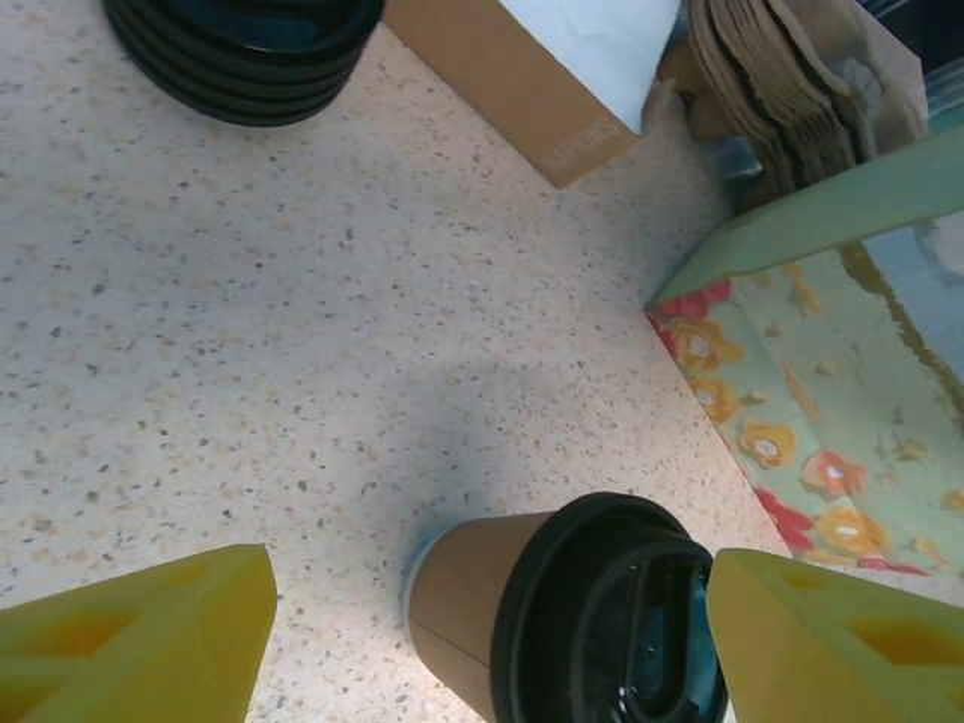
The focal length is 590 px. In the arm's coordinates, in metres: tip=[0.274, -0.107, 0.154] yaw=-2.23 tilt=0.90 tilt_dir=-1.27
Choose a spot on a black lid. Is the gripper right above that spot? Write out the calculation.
Black lid: pixel (600, 639)
Spot straight below the gripper: (257, 530)
Offset right in the picture ≈ 0.064 m
Offset up in the picture ≈ -0.025 m
Picture right, in the arm's axes = (cos(yaw), sin(yaw)) = (cos(-2.23), sin(-2.23)) = (-0.612, -0.790)
Picture up, in the arm's axes = (-sin(yaw), cos(yaw)) = (0.790, -0.612)
Move = offset right × picture right + offset up × picture up = 0.064 × (-0.612, -0.790) + (-0.025) × (0.790, -0.612) = (-0.059, -0.035) m
New position = tip + move = (0.274, -0.107) + (-0.059, -0.035) = (0.215, -0.142) m
Distance to move = √((-0.059)² + (-0.035)²) = 0.069 m
Lined up (within 0.02 m)? 0.069 ≥ 0.02, so no
